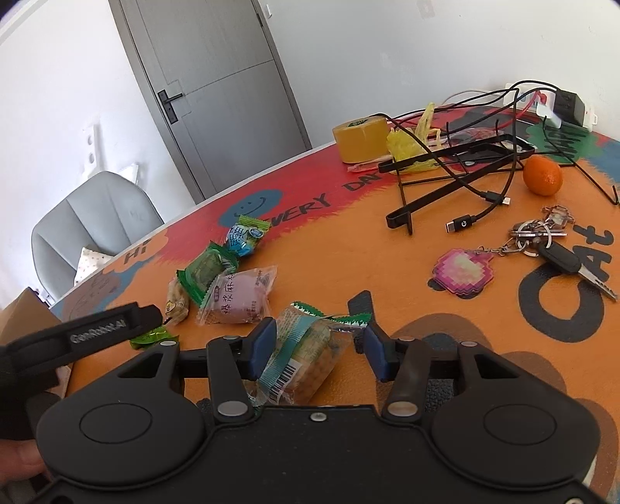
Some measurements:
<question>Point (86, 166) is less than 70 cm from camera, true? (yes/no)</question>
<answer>No</answer>
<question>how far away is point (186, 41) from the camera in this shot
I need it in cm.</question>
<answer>It's roughly 125.7 cm from the lens.</answer>
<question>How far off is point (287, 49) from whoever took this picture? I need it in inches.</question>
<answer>It's about 52.8 in away.</answer>
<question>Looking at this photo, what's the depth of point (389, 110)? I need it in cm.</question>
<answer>Close to 89.0 cm.</answer>
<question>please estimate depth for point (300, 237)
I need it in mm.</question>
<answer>Looks like 283 mm.</answer>
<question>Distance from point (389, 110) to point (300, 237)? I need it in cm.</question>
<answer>Roughly 81.8 cm in a straight line.</answer>
